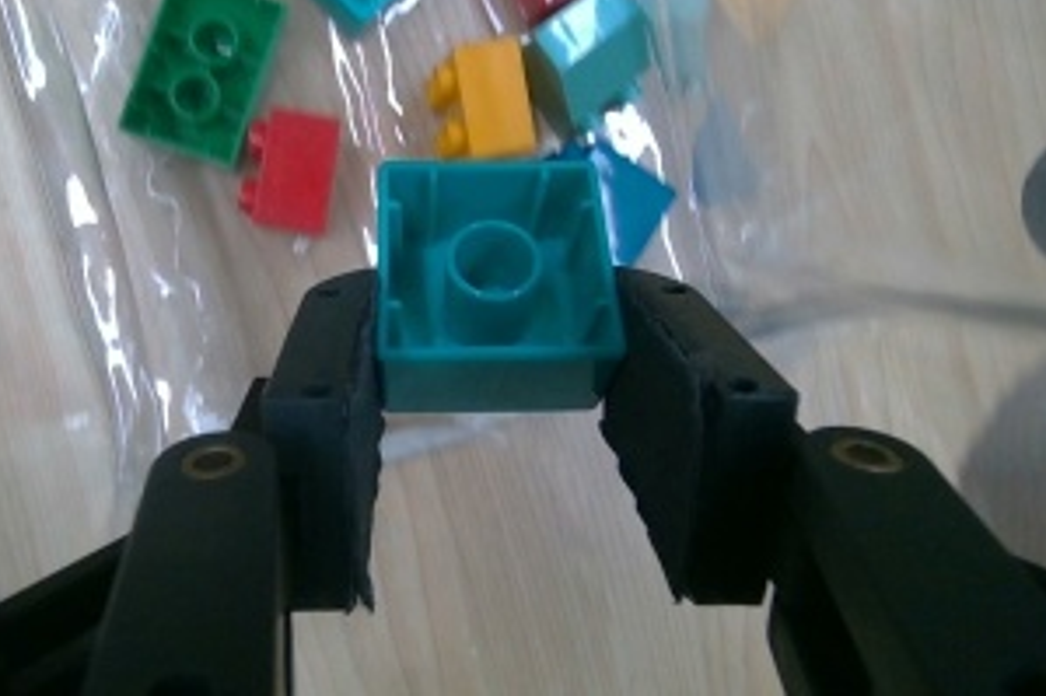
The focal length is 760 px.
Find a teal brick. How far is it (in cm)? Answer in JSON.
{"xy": [498, 278], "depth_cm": 10.1}
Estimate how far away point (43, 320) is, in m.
0.221
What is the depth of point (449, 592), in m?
0.243
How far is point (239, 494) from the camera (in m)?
0.063
